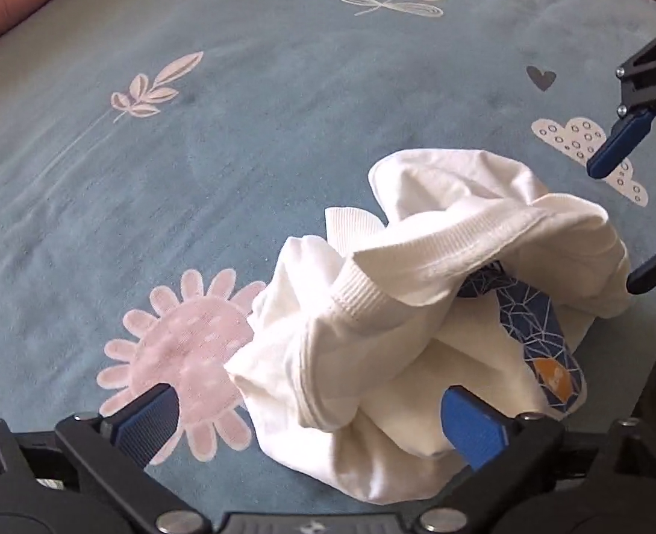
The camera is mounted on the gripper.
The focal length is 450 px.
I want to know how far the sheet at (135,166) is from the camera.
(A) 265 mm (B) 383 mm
(B)
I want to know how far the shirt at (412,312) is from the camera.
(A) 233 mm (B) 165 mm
(B)
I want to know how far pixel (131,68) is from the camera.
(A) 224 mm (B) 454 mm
(B)
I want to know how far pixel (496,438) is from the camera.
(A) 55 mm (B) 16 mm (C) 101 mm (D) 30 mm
(C)
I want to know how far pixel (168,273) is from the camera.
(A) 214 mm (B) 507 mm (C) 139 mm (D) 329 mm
(D)
